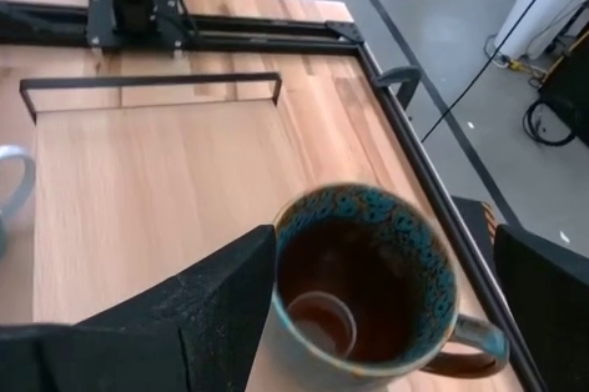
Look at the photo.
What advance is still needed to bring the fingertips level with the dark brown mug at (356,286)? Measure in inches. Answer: 5.2
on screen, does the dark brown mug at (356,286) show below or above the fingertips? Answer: below
